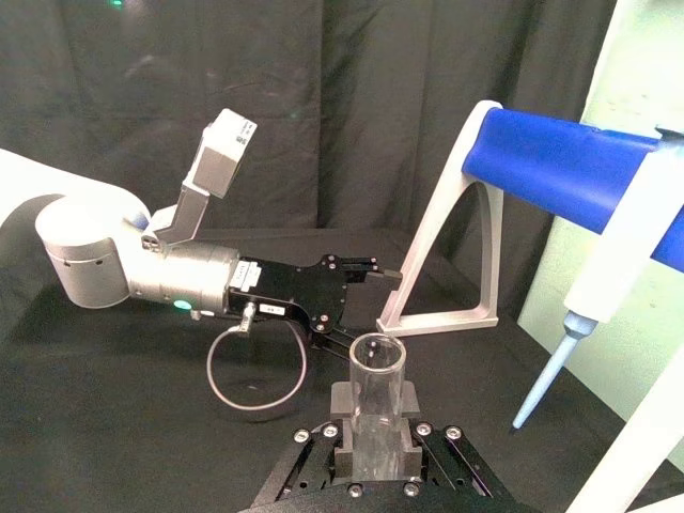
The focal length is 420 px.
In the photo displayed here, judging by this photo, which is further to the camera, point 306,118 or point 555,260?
point 555,260

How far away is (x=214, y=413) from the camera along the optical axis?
0.379 meters

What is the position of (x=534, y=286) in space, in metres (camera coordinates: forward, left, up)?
(0.935, -0.432, -0.066)

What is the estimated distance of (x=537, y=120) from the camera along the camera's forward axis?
1.205 ft

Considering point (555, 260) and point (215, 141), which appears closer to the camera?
point (215, 141)

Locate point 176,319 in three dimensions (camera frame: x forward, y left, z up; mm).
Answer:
(503, 197, -74)

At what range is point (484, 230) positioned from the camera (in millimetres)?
505

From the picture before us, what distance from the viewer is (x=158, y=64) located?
660 millimetres

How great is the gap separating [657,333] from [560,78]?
47.0 cm

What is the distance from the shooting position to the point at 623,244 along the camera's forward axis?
0.249m

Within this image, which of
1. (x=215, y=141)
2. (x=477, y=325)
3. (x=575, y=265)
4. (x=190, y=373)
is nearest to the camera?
(x=215, y=141)

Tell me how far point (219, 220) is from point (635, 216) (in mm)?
683

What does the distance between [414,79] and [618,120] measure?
367 mm

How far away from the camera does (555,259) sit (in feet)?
2.847

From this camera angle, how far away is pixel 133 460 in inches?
12.90

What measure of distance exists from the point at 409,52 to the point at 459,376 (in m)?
0.552

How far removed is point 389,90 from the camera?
2.461 ft
